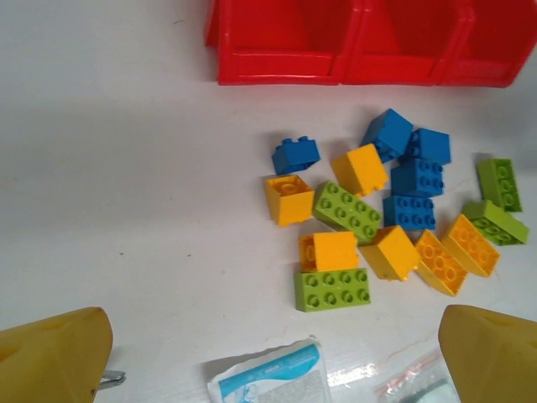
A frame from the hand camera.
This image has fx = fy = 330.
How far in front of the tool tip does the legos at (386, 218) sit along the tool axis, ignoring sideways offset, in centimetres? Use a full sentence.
The remaining forward travel before the fingers are even with the legos at (386, 218) is 21.9 centimetres.

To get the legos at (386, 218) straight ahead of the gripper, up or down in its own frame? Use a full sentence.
In the gripper's own frame, the vertical direction toward the legos at (386, 218) is down.

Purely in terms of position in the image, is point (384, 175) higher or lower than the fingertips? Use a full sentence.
Point (384, 175) is higher in the image.

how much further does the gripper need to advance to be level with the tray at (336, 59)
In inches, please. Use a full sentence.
Counting only the direction the gripper points, the tray at (336, 59) is ahead of the jaw tips by 10.0 inches.

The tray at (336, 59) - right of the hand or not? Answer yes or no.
Yes.

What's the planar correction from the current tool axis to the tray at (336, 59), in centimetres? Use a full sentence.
Aligning the claw with the tray at (336, 59) in gripper coordinates takes 5.7 centimetres right and 5.9 centimetres up.

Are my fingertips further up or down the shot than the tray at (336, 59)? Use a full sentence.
The fingertips are further down in the shot.

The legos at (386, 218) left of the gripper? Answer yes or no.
No.

